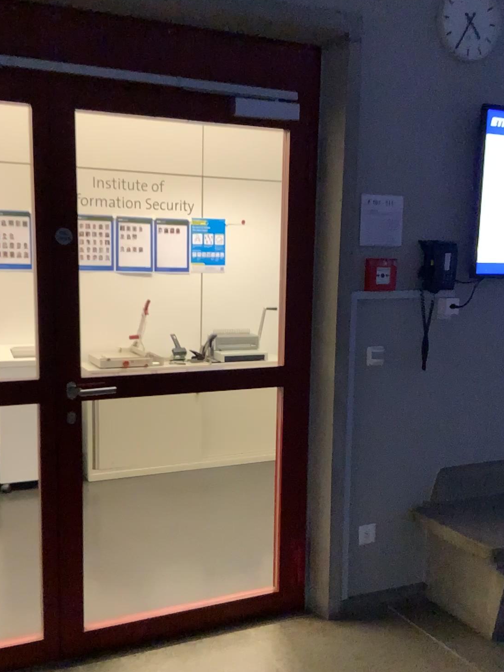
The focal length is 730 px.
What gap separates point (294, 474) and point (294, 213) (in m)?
1.10

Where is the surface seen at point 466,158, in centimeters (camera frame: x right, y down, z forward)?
(94, -78, 326)

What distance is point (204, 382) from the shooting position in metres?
3.01

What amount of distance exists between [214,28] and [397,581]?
2478mm

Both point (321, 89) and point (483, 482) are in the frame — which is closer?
point (321, 89)

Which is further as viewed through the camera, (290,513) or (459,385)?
(459,385)

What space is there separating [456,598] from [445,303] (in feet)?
4.27

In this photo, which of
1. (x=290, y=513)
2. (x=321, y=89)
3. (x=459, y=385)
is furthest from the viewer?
(x=459, y=385)

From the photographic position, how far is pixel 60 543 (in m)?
2.72

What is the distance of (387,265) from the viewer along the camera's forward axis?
3125mm

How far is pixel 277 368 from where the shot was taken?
311 centimetres

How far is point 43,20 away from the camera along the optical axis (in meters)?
2.50

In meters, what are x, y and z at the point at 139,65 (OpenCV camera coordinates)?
(-0.41, -0.98, 2.66)

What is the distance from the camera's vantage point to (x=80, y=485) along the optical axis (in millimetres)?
2761

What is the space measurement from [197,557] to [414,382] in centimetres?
149

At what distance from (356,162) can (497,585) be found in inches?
71.6

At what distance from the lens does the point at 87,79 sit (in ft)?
8.54

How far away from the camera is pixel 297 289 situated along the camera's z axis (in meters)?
3.03

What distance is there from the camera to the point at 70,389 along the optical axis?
2678mm

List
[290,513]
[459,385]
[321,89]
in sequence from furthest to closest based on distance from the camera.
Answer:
[459,385] → [290,513] → [321,89]

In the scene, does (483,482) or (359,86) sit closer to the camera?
(359,86)

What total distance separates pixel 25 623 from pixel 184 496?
1722 mm

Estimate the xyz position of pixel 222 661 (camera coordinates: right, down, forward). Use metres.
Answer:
(-0.12, 1.25, 2.78)
